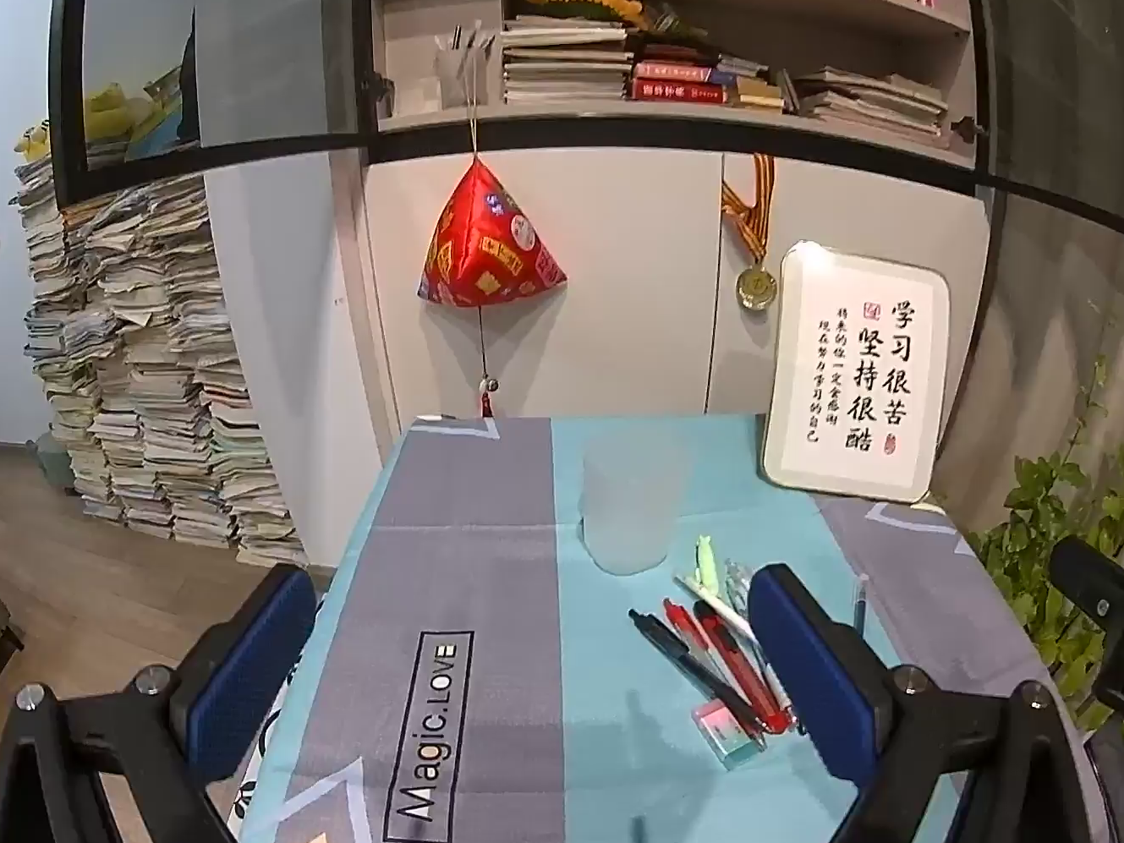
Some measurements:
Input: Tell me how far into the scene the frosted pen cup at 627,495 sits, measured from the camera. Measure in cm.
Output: 35.5 cm
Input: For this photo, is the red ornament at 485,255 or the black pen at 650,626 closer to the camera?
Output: The black pen
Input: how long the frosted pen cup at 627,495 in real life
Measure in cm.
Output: 11.3 cm
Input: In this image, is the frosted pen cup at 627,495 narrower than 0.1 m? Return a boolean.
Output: True
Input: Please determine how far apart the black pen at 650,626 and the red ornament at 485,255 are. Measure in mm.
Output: 439 mm
